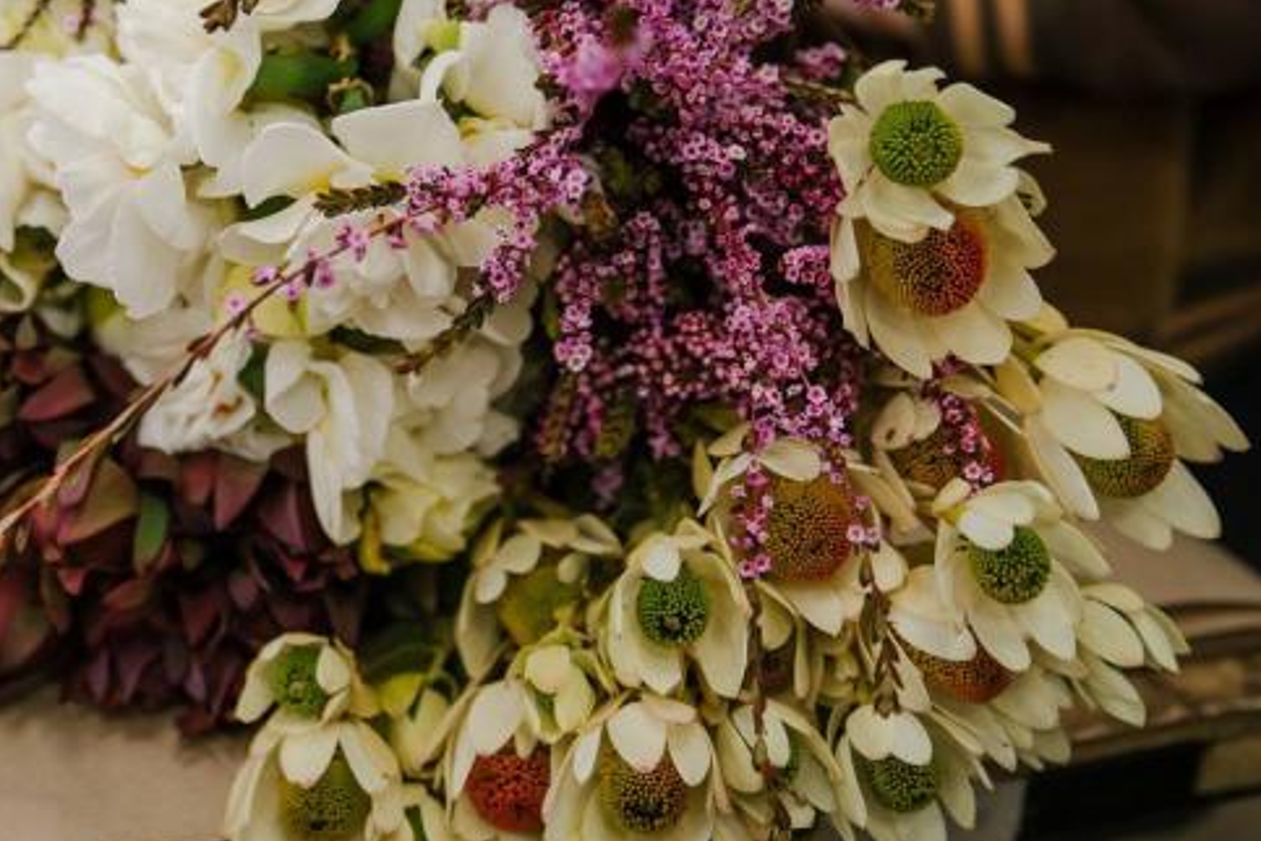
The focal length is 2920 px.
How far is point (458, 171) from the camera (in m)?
0.717
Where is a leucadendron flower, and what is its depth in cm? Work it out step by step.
Position in the image: (1118, 429)
Edge pixels: (1024, 348), (1217, 523)
Span in pixels = √((1217 − 1024)² + (523 − 348)²) = 261 px
Physical span ≈ 6.6 cm
Depth = focal length × physical span ÷ span in pixels = 2920 × 6.6 ÷ 261 = 73.8 cm
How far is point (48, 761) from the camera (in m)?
0.805
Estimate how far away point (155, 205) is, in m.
0.729
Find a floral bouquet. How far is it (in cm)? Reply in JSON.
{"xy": [426, 330], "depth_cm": 73.8}
